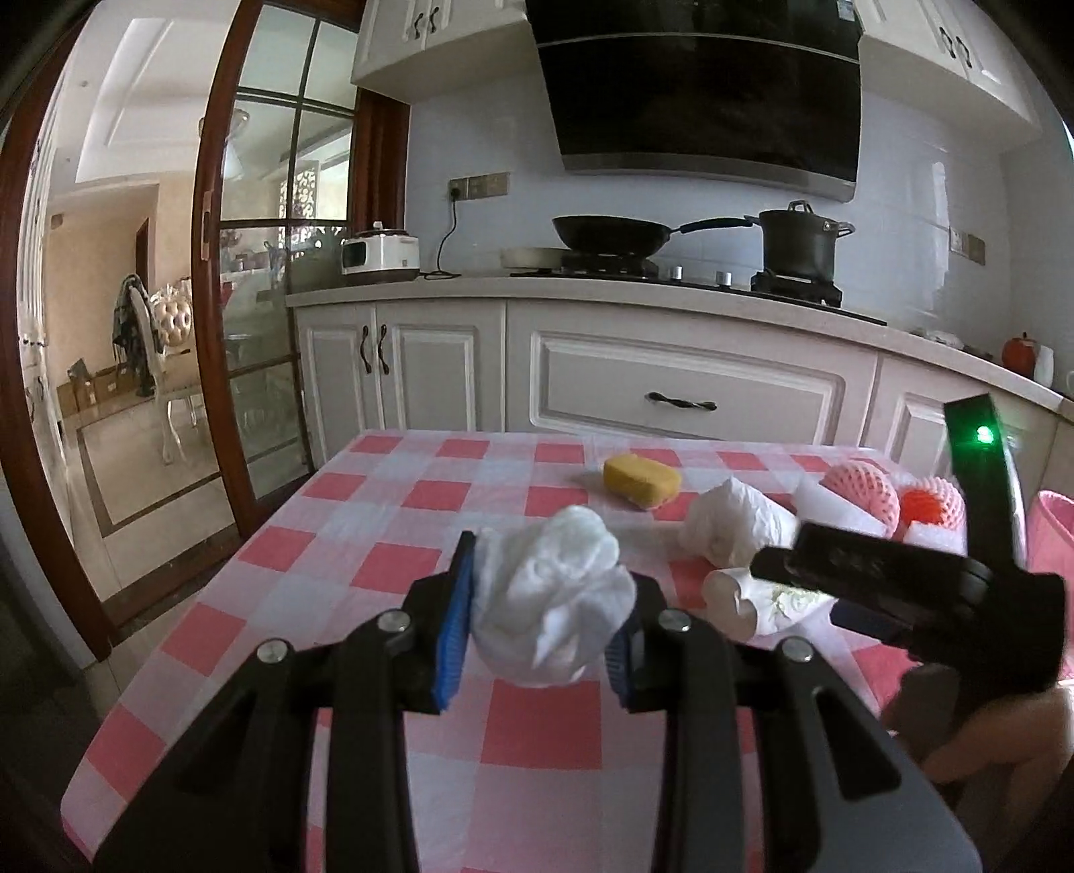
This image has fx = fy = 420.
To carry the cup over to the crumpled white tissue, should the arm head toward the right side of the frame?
no
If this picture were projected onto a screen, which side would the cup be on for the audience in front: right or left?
right
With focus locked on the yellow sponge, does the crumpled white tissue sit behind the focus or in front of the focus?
in front of the focus
